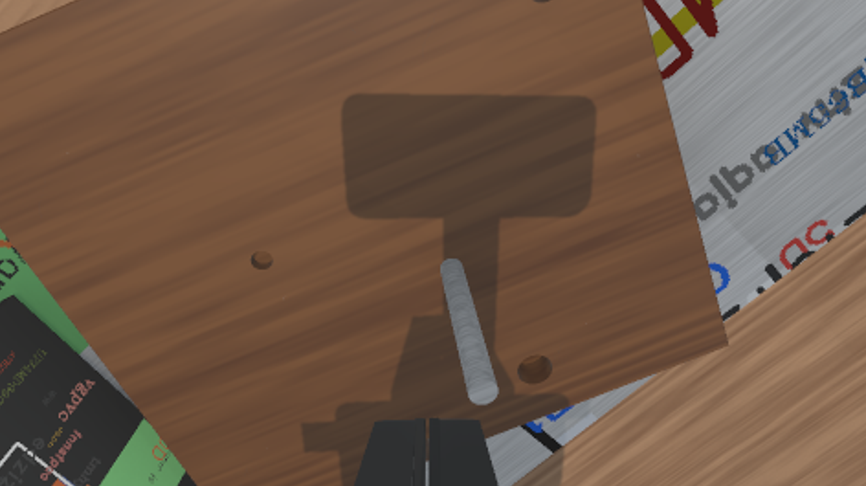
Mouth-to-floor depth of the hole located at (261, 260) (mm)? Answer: 4 millimeters
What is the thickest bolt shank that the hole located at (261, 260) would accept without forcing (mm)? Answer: 6 millimeters
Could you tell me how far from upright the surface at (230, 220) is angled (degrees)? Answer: 90 deg
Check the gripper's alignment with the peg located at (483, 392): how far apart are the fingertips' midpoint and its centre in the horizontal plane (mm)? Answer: 23 millimeters
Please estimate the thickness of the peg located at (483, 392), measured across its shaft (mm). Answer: 7 millimeters
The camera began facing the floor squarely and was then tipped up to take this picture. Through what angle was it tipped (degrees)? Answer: 27 deg
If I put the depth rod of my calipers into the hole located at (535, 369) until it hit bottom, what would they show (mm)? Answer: 11 millimeters
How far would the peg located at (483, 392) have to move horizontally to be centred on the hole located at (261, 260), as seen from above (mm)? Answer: 56 millimeters
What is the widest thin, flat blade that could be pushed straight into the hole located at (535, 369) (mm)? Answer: 12 millimeters
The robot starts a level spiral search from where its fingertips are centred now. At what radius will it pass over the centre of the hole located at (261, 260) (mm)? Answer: 42 millimeters
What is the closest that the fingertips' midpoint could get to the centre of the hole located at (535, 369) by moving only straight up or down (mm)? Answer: 72 millimeters
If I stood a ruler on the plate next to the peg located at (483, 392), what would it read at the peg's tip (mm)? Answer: 58 millimeters
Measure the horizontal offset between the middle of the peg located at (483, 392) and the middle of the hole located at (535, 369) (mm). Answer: 49 millimeters
